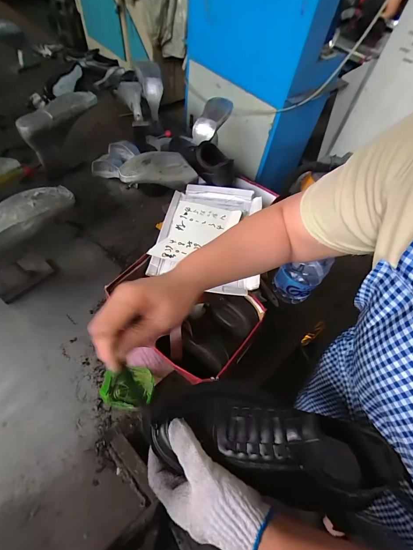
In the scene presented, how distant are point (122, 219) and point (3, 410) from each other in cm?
59.5

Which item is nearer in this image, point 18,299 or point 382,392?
point 382,392

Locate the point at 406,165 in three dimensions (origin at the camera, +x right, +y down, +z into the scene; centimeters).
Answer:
(15.4, -8.4, 20.2)

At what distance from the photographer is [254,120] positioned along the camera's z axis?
130.0cm

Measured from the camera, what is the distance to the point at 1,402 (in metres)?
0.533

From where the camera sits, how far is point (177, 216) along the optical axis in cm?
70.6

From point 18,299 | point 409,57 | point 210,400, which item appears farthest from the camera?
point 409,57

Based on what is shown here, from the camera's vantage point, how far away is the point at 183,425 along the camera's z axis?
0.310 metres

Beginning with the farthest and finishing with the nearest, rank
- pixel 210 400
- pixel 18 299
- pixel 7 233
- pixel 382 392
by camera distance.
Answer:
pixel 18 299 → pixel 7 233 → pixel 210 400 → pixel 382 392

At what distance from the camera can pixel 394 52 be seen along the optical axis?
111.6cm

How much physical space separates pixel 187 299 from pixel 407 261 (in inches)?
8.00

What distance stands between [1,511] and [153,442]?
1.193 feet

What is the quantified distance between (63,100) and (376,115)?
144.7 centimetres

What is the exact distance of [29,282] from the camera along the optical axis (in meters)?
0.661

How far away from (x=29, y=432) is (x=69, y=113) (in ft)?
3.006

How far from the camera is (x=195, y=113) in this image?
179.0 centimetres

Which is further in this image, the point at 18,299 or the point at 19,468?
the point at 18,299

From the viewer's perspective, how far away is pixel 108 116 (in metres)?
1.178

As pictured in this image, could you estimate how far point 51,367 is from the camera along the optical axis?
0.582 metres

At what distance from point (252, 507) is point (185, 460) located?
78 millimetres

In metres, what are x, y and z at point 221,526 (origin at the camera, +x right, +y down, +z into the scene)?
(0.014, 0.240, 0.251)

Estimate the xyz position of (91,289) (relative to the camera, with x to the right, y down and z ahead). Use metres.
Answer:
(-0.295, 0.037, 0.676)
